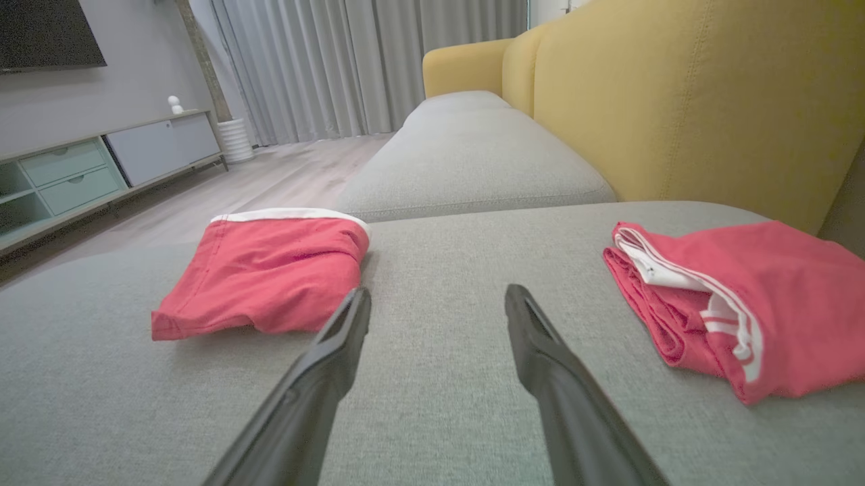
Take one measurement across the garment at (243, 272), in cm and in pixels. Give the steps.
True size ≈ 14.8 cm
Endpoints: (181, 276), (359, 266)
Size in the image = √((359 - 181)² + (276 - 266)²) = 178 px
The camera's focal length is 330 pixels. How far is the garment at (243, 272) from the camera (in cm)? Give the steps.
Distance = focal length × true size / size in the image = 330 × 14.8 / 178 = 27.4 cm
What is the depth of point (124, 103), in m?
2.16
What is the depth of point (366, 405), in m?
0.20
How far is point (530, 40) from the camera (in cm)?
147.4
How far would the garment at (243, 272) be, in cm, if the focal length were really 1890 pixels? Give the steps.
Distance = focal length × true size / size in the image = 1890 × 14.8 / 178 = 157.1 cm
